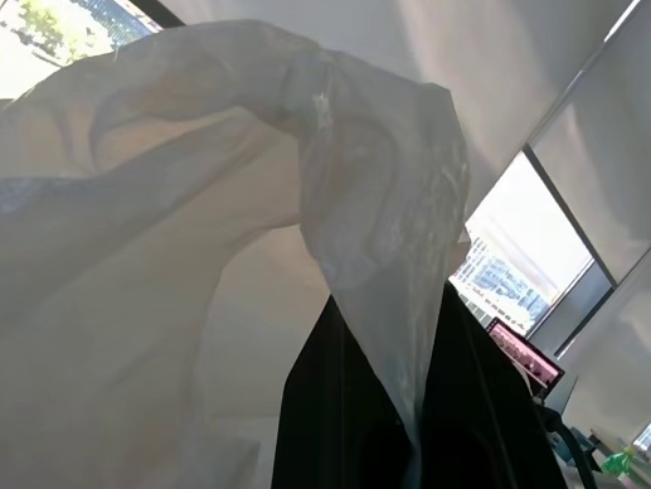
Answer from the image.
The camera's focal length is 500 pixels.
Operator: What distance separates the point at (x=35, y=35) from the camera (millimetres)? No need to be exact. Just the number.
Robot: 818
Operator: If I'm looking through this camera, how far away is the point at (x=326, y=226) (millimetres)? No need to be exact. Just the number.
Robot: 69
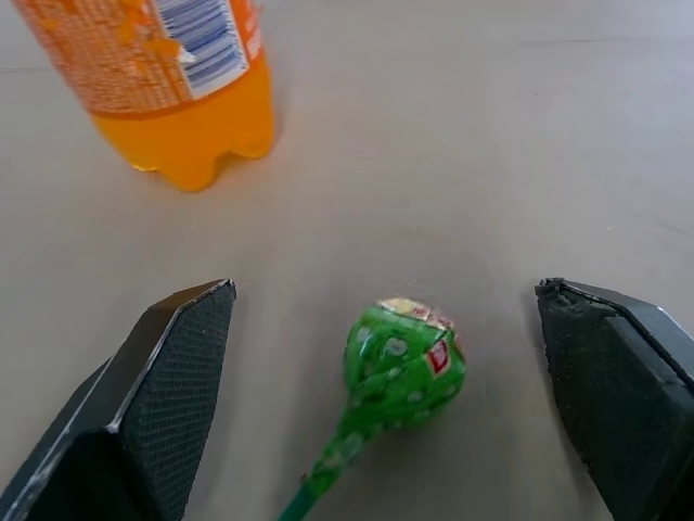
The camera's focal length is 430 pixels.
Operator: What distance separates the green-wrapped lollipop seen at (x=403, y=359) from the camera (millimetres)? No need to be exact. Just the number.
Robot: 83
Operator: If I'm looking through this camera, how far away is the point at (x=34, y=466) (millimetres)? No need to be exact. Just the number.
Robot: 53
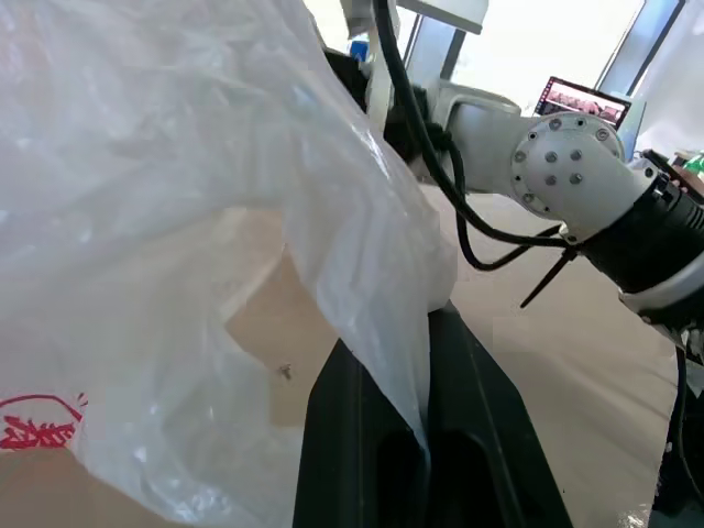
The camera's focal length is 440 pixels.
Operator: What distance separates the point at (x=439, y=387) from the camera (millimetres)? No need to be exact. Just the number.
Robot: 62
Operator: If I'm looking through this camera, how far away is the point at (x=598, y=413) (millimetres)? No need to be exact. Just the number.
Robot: 276
